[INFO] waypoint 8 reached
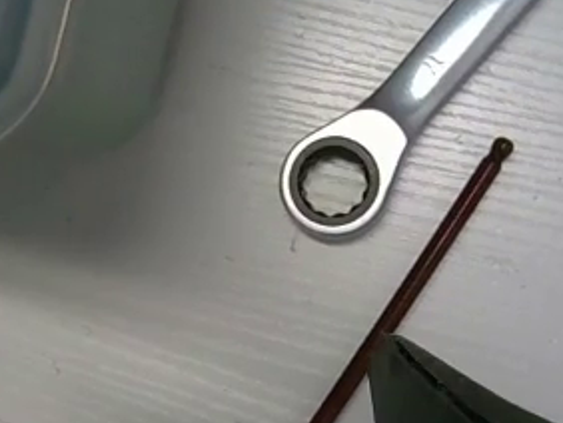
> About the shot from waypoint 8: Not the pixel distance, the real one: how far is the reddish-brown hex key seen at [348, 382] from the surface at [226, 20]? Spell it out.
Twelve centimetres
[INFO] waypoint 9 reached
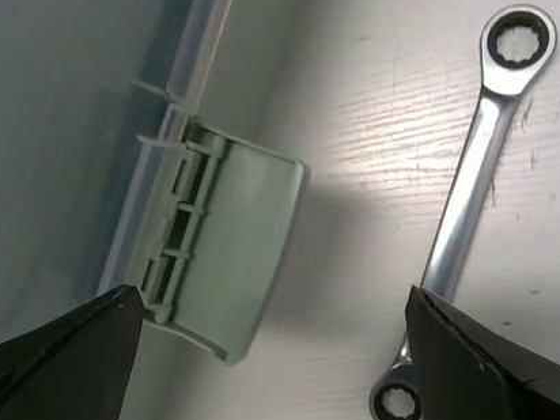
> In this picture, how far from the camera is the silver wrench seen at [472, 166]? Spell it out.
Twenty-eight centimetres
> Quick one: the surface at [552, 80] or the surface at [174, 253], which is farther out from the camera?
The surface at [552, 80]
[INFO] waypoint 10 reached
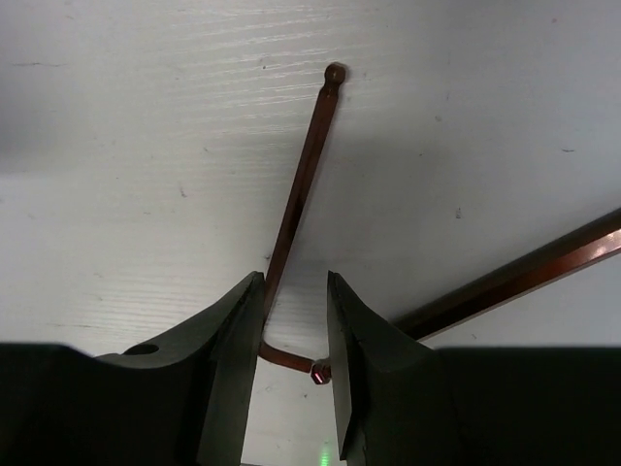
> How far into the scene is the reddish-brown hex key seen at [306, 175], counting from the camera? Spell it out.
Thirteen centimetres
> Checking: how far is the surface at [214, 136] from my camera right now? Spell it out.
Thirteen centimetres
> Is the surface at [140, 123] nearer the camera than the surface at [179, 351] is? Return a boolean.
False
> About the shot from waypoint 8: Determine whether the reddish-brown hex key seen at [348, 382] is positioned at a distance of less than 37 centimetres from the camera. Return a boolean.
True
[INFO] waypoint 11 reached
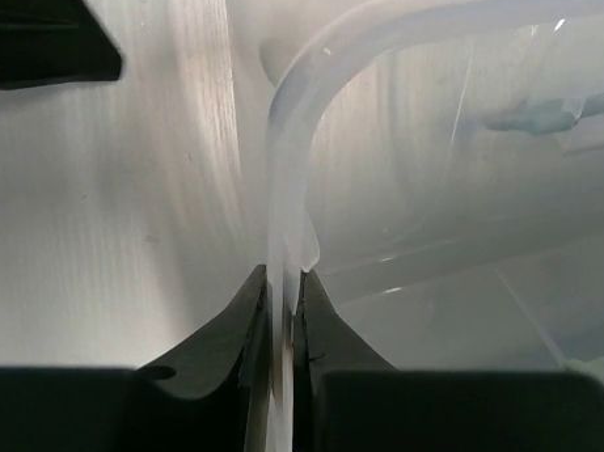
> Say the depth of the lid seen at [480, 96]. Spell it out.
Thirty-one centimetres
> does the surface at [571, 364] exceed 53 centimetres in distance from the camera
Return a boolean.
False
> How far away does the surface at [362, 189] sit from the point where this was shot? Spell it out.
Thirty centimetres
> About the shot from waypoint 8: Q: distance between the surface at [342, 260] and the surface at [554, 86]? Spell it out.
Eight centimetres
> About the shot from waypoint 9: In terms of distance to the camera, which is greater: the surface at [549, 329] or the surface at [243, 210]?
The surface at [549, 329]
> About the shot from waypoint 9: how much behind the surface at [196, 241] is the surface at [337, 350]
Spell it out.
Eight centimetres
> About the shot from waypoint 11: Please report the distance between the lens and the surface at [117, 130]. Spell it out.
Twenty-seven centimetres
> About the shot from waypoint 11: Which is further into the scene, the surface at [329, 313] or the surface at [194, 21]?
The surface at [194, 21]
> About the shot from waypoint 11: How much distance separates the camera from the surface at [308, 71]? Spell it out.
Twenty-eight centimetres
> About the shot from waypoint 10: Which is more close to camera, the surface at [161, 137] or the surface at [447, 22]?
The surface at [447, 22]
